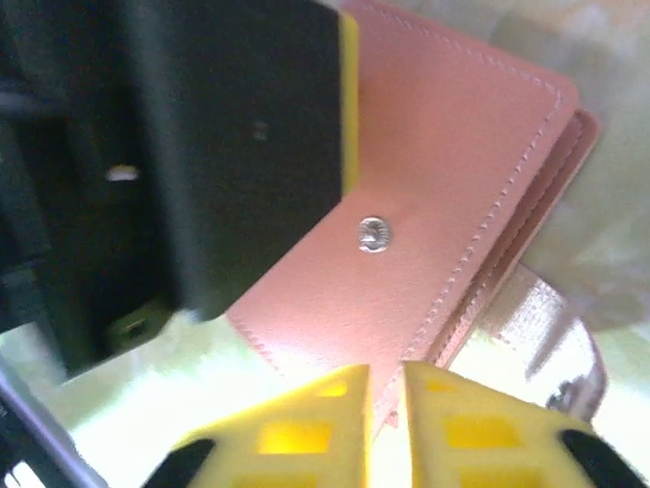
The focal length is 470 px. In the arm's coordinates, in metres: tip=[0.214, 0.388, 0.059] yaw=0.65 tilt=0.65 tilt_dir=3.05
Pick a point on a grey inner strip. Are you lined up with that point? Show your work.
Grey inner strip: at (552, 335)
Going straight down, the gripper lands at: (445, 339)
Gap right in the picture: about 0.024 m
Gap up in the picture: about 0.000 m
Picture right, in the arm's axes = (cos(yaw), sin(yaw)) = (cos(0.65), sin(0.65)) = (0.796, 0.605)
Picture up, in the arm's axes = (-sin(yaw), cos(yaw)) = (-0.605, 0.796)
Move = gap right * picture right + gap up * picture up = 0.024 * (0.796, 0.605) + 0.000 * (-0.605, 0.796) = (0.019, 0.015) m
New position = tip + move = (0.214, 0.388) + (0.019, 0.015) = (0.233, 0.403) m
Length of the move = sqrt(0.019^2 + 0.015^2) = 0.024 m
Lined up (within 0.02 m)? 0.024 >= 0.02, so no
